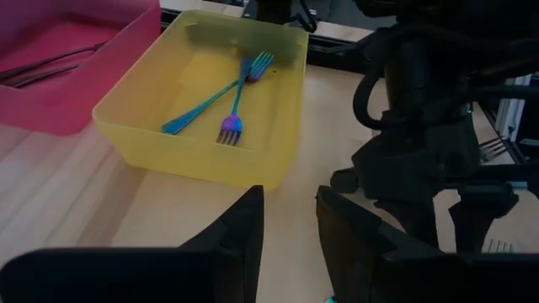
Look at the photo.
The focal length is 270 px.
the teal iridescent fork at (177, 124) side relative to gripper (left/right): left
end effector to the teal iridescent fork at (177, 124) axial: 221mm
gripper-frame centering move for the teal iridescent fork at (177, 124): left: 123mm, then down: 23mm
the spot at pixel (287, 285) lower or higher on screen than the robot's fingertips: lower
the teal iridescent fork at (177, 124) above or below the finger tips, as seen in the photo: above
